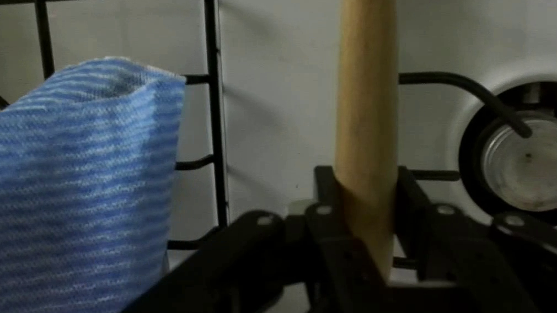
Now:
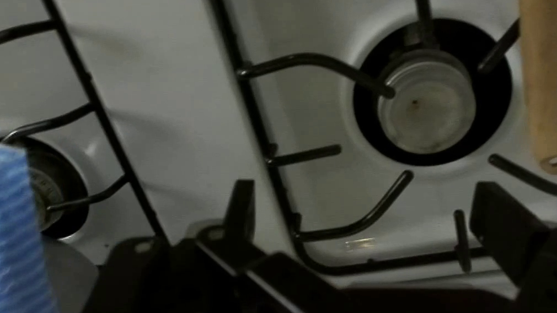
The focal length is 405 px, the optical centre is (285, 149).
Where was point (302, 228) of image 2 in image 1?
hidden
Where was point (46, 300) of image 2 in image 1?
[163, 230]
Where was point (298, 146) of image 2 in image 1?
hidden
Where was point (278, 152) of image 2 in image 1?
hidden
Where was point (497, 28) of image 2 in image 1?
out of view
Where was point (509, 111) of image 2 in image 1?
out of view
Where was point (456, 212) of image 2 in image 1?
hidden
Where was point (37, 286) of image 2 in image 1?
[160, 212]
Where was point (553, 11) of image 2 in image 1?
out of view
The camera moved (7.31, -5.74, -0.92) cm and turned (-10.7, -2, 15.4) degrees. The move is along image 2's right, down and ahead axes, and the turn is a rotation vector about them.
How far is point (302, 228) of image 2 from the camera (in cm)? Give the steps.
In image 1: hidden, so can't triangulate
Depth by eye: about 31.8 cm
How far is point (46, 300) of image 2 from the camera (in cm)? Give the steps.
In image 1: (163, 230)
Lens distortion: small
Corrected for the turn = (163, 230) rotated by (10.7, 2, -15.4) degrees = (196, 180)
Parallax in x = 196 - 46 = 150 px
Pixels from centre = 196 - 285 = -89 px
Depth = (focal length * move right - pixels from centre * move ahead) / parallax = (405 * 7.31 - (-89) * (-0.92)) / 150 = (2960.55 - 81.88) / 150 = 2878.67 / 150 = 19.2 cm
